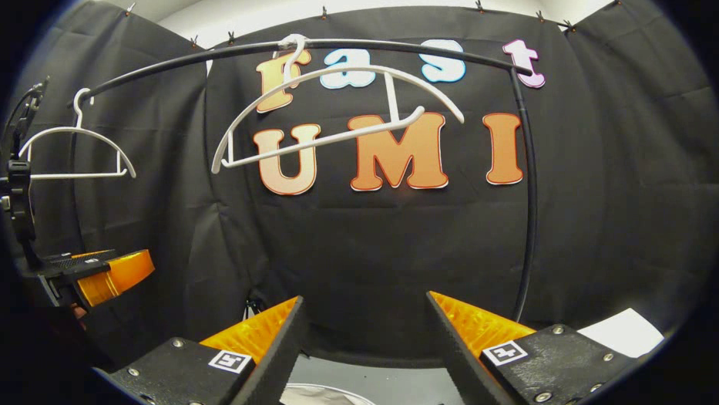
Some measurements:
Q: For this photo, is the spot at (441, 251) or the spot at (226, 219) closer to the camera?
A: spot at (441, 251)
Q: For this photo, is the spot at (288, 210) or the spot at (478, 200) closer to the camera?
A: spot at (478, 200)
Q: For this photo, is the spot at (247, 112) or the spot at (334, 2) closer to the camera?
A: spot at (247, 112)
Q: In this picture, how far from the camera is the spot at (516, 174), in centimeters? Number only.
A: 82.1
